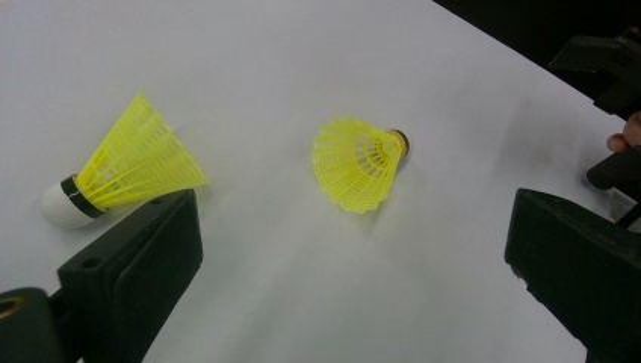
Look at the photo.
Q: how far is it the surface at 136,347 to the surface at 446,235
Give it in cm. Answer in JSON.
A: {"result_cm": 23}
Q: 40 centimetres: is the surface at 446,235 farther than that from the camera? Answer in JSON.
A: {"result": false}
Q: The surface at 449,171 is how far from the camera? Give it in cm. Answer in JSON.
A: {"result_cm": 28}
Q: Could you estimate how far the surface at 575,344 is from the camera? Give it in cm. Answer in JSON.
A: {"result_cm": 23}
